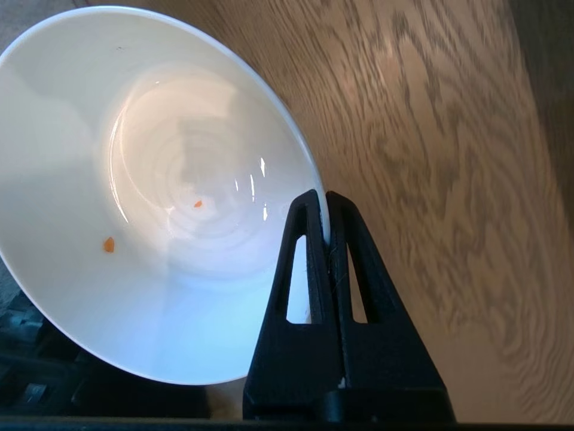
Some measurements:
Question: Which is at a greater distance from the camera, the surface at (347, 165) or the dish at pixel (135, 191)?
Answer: the surface at (347, 165)

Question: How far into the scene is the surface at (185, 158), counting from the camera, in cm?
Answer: 16.3 centimeters

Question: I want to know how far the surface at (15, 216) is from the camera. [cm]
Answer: 14.4 centimeters

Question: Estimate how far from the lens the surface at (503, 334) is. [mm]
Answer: 631 millimeters

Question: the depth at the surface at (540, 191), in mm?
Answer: 522 millimeters

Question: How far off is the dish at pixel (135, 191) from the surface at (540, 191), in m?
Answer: 0.546 meters

